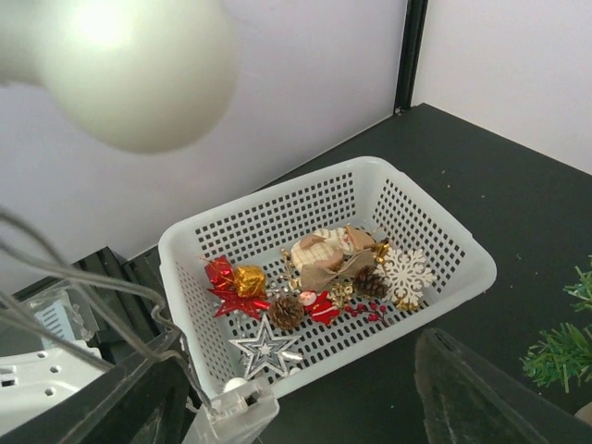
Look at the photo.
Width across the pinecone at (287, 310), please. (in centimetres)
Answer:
roughly 4.2 cm
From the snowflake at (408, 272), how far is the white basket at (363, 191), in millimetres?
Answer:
roughly 146 mm
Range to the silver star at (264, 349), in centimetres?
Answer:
roughly 45.0 cm
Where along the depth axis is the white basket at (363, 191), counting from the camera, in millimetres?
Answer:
roughly 571 mm
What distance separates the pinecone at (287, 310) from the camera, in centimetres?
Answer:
roughly 45.6 cm
